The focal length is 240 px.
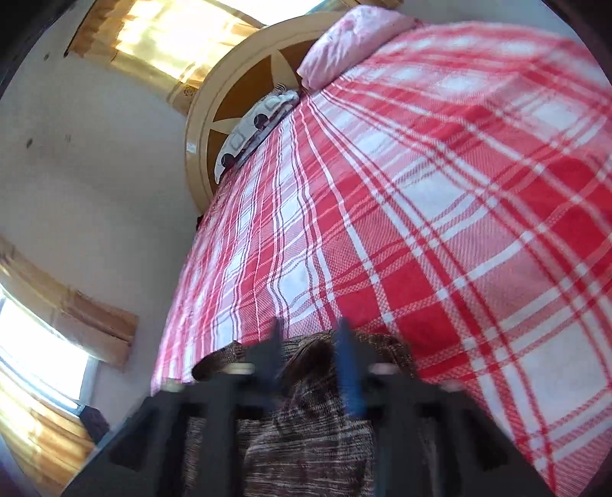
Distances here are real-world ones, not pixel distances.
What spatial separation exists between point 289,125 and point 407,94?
585 millimetres

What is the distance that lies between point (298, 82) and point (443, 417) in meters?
1.523

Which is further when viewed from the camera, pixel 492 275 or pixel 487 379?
pixel 492 275

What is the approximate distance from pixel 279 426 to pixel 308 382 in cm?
5.3

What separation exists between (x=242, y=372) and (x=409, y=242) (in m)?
0.148

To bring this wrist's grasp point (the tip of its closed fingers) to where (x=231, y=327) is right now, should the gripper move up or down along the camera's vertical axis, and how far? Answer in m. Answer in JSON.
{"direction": "down", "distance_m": 0.058}

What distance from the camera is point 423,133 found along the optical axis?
8.27 inches

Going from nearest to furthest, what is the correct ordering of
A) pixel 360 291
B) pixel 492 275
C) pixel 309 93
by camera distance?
pixel 492 275, pixel 360 291, pixel 309 93

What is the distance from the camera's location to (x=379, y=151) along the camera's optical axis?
0.845 ft

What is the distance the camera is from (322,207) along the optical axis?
11.49 inches

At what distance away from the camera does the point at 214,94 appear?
1.084 m

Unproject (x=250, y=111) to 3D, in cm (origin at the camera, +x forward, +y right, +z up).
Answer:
(101.7, -30.3, 79.4)

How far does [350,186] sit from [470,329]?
8.24 inches

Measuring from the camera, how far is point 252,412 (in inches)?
2.48

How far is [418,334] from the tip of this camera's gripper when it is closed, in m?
0.069

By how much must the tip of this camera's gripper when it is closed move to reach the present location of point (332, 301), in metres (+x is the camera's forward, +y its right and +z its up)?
(0.069, 0.019, 0.003)

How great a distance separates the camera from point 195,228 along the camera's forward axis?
190.4 cm

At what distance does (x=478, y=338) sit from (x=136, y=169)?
2.163m

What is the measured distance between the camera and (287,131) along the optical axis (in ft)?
2.412

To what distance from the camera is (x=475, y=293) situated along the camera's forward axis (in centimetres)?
11.4

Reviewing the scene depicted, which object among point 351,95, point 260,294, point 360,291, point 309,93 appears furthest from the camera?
point 309,93

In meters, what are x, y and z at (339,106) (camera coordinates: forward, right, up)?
(0.468, 0.075, 0.375)

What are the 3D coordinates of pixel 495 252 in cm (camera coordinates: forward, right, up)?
(11.2, 11.6, 0.6)

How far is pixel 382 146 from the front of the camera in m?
0.257

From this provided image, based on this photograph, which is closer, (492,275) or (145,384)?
(492,275)

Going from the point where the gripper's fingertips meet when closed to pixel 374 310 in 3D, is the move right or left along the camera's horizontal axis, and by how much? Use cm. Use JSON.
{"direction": "right", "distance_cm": 4.7}

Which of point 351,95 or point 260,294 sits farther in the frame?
point 351,95
